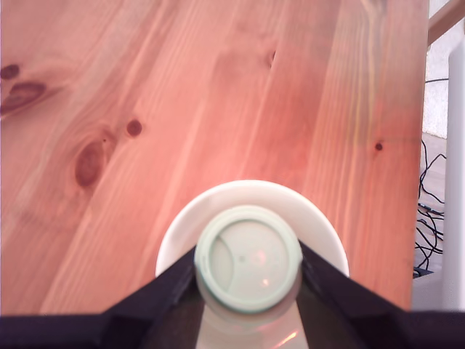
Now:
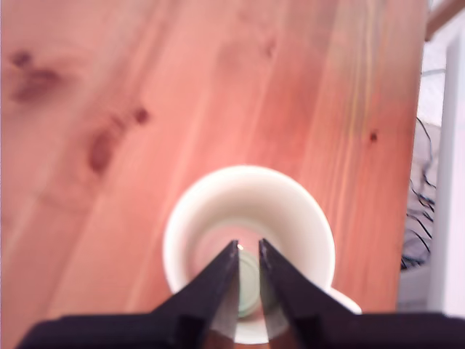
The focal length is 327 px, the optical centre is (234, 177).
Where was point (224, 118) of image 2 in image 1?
[221, 129]
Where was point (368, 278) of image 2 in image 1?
hidden
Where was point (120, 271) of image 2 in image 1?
[108, 296]
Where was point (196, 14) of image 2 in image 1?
[191, 25]
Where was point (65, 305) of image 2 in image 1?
hidden
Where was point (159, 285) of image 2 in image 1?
hidden
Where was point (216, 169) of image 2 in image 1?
[213, 183]
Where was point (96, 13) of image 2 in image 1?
[88, 24]
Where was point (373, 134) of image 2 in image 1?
[378, 143]
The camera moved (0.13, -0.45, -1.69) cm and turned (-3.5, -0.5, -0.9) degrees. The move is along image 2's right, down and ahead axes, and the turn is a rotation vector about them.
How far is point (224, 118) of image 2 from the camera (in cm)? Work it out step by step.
Match in image 1: (221, 129)
Lens distortion: small
Corrected for the turn = (221, 129) rotated by (3.5, 0.5, 0.9) degrees = (225, 108)
Disparity in y = 108 - 118 = -10 px
Pixels from centre = 108 - 177 = -69 px
Depth = (focal length * move down - pixels from centre * move ahead) / disparity = (327 * (-0.45) - (-69) * (-1.69)) / (-10) = (-147.15 - 116.61) / (-10) = -263.76 / (-10) = 26.4 cm
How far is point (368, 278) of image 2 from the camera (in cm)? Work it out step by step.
Match in image 1: hidden, so can't triangulate
Depth ≈ 23.5 cm
